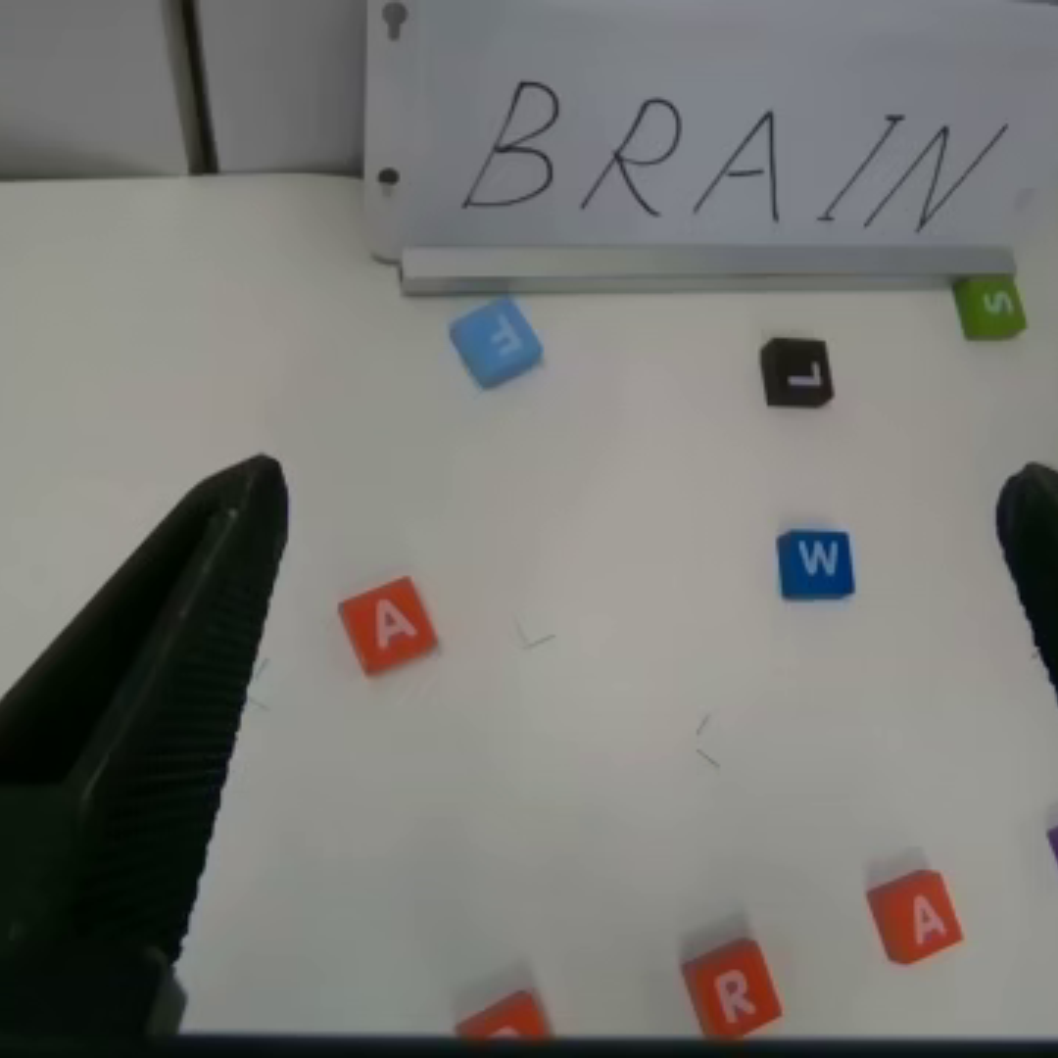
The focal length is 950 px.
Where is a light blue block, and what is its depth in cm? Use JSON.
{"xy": [498, 342], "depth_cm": 41.7}
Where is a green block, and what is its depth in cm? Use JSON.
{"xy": [985, 295], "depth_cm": 49.9}
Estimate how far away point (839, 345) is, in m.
0.48
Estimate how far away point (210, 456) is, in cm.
38.7
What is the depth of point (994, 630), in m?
0.46
